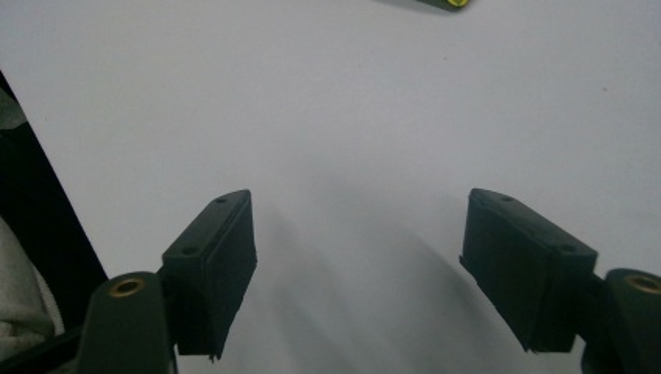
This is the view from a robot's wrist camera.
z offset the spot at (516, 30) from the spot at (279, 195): 4.4 cm
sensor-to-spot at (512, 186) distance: 12.8 cm
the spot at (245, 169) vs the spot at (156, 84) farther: the spot at (156, 84)
